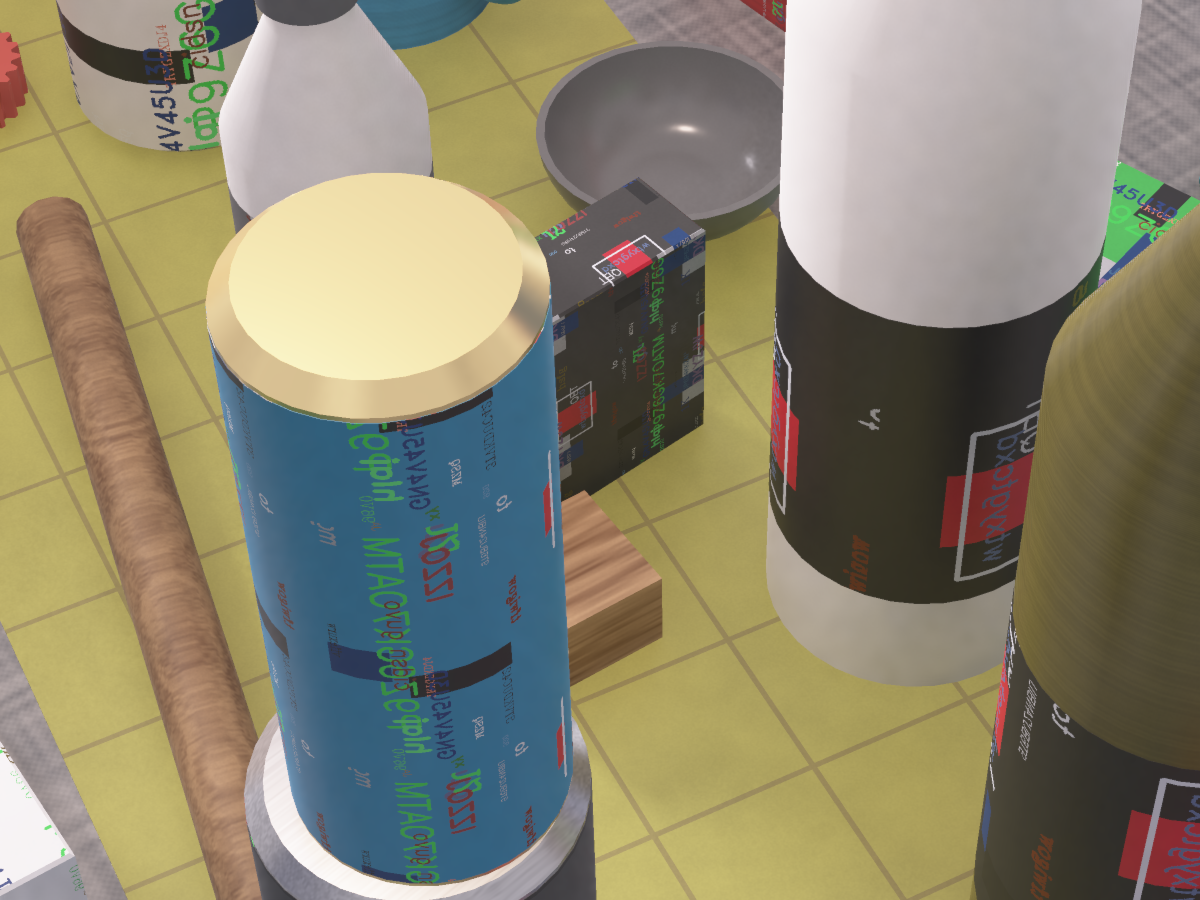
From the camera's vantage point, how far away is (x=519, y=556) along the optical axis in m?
0.451

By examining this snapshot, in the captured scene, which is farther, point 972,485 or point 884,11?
point 972,485

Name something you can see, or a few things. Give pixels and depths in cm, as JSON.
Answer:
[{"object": "can", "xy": [402, 517], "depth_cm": 43.0}]

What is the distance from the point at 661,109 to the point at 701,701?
0.837ft

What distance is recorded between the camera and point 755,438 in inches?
35.84

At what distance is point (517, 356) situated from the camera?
0.420m

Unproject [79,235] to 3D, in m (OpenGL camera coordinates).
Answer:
(-0.176, 0.073, -0.946)

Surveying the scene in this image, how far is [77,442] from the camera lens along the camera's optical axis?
0.915m

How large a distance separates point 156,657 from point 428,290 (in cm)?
42.7

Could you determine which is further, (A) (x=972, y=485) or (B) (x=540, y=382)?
(A) (x=972, y=485)

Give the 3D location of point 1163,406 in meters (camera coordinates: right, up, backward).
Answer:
(0.116, 0.009, -0.573)

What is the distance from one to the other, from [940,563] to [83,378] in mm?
288

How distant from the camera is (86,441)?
0.889 meters

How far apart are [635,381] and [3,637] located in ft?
0.692

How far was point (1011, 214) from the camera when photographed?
698 mm

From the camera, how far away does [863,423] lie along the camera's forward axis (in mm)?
762

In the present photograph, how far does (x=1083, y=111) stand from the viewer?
683 mm

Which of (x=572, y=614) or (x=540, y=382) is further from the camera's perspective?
(x=572, y=614)
